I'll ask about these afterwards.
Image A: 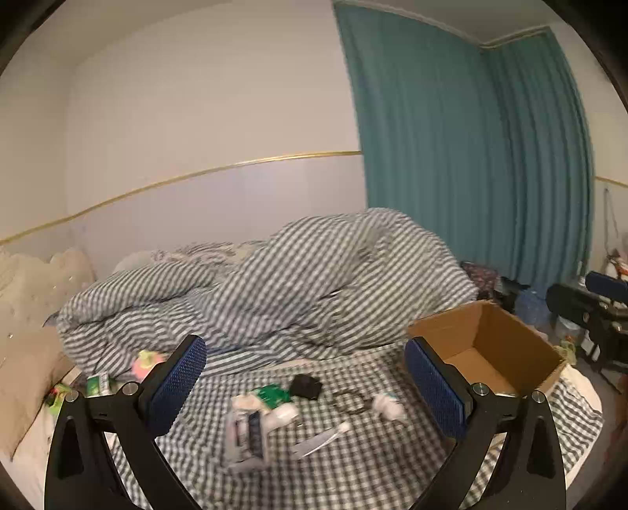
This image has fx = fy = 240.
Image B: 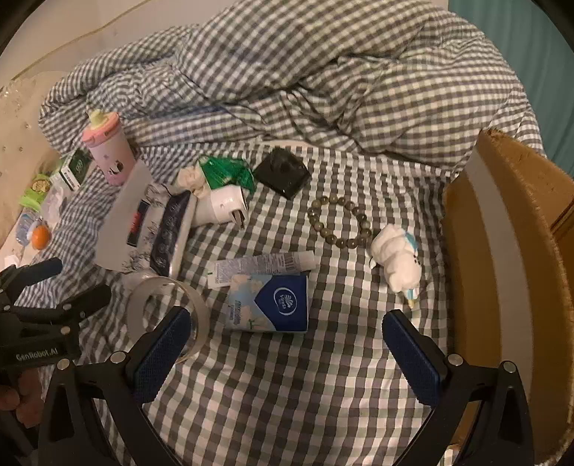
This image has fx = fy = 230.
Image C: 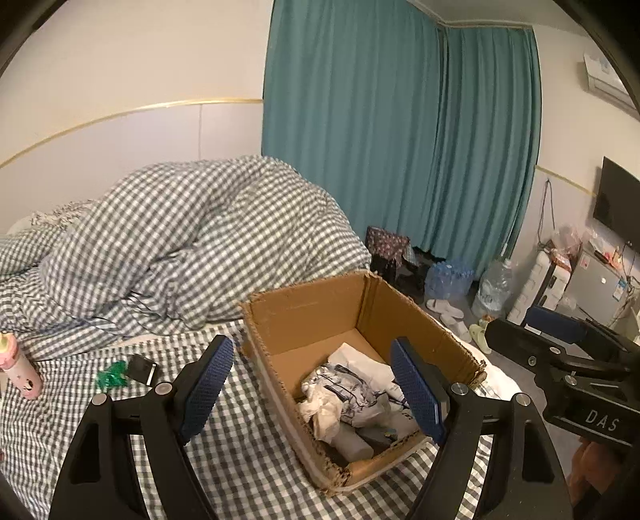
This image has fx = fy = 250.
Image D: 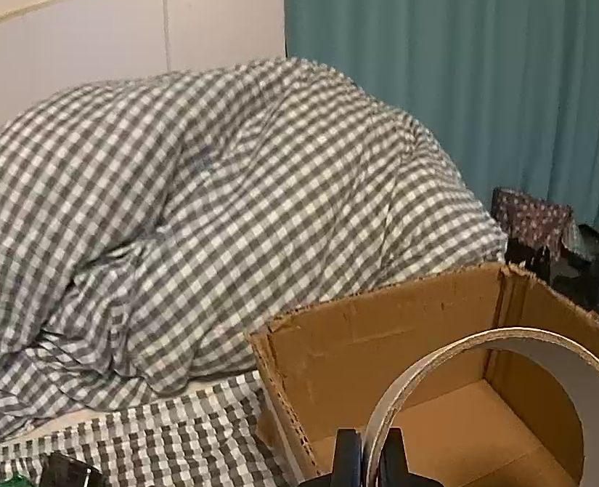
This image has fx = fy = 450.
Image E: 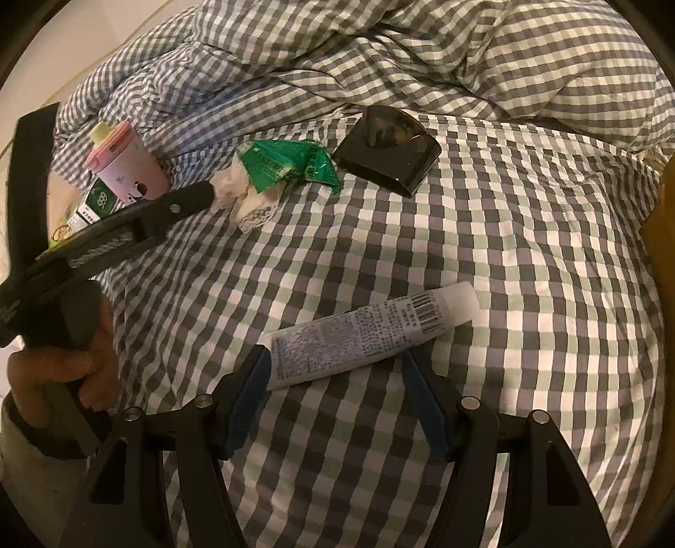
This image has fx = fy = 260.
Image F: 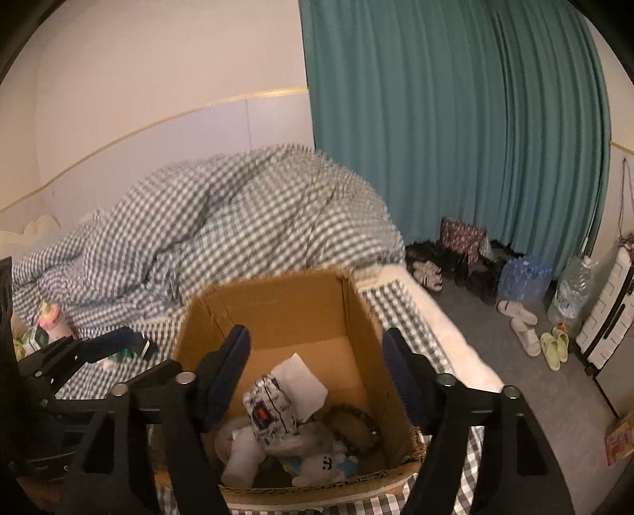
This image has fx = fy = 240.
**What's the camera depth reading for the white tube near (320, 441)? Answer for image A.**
36.1 centimetres

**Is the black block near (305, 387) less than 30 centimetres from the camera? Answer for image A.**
No

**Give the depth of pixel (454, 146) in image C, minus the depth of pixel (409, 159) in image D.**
112.4 centimetres

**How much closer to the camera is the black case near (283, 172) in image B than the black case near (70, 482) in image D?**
4.4 centimetres

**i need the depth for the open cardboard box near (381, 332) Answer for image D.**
34.6 centimetres

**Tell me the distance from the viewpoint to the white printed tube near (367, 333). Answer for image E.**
12.1 centimetres

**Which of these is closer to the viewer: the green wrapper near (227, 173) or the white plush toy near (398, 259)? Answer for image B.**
The white plush toy

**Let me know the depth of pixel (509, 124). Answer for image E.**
17.4 centimetres

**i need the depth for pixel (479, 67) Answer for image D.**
151.7 centimetres

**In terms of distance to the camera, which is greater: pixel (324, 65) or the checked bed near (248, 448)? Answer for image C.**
Pixel (324, 65)

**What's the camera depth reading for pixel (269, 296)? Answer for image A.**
54.2 centimetres

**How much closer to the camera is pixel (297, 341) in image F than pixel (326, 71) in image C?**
71.4 centimetres

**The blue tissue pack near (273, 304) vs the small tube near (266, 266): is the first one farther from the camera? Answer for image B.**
No

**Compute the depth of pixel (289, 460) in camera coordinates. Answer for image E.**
10.4 centimetres

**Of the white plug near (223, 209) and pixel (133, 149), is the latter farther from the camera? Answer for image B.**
Yes

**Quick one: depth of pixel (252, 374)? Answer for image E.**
8.7 centimetres

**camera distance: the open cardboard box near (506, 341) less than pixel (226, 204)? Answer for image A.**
Yes

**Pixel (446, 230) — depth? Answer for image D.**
51.2 centimetres

